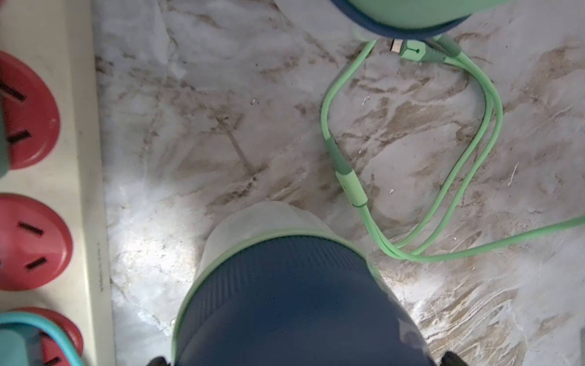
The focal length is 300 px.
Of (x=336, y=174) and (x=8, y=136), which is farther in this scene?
(x=336, y=174)

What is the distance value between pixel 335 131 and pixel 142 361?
168 mm

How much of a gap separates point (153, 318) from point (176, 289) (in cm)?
2.0

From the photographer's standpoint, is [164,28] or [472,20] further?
[472,20]

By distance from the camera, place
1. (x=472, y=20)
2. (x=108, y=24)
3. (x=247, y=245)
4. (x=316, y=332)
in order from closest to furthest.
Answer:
(x=316, y=332)
(x=247, y=245)
(x=108, y=24)
(x=472, y=20)

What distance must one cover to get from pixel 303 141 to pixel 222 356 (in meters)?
0.12

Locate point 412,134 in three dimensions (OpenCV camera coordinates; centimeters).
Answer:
(7.6, -2.8, 18.6)

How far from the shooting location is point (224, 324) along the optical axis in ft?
0.25

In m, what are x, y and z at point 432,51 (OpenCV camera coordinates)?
(0.079, -0.069, 0.168)

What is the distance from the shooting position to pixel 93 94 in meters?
0.13

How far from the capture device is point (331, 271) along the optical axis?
88 millimetres

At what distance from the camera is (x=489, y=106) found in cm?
19.7

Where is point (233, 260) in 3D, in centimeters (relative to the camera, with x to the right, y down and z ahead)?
(-1.9, 2.4, 9.7)

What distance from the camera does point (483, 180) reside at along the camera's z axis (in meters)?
0.21

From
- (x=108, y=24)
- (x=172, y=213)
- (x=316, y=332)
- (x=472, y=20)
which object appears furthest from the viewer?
(x=472, y=20)

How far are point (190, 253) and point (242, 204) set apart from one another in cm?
3.8

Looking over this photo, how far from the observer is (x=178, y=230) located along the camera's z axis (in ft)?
0.52

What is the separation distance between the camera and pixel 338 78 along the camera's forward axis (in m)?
0.16

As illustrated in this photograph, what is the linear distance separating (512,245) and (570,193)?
0.07 metres

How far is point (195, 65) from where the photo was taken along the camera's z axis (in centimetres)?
14.2

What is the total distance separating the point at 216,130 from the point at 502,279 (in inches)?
10.59

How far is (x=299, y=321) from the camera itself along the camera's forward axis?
7.1 centimetres
